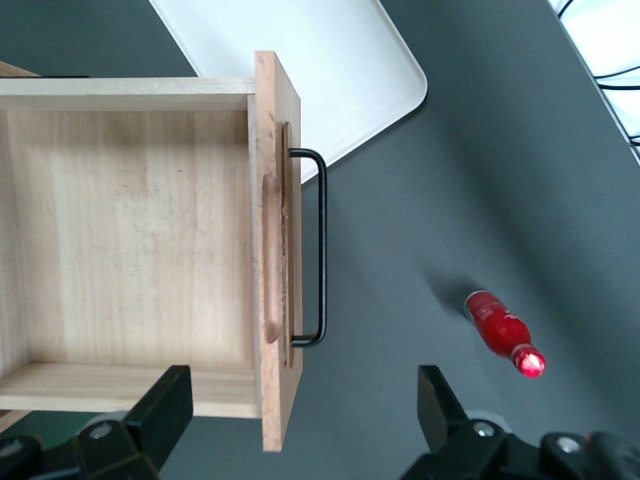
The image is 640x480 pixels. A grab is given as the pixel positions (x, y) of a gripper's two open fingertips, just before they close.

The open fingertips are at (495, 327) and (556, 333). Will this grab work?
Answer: No

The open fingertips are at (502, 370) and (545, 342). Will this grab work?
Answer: Yes

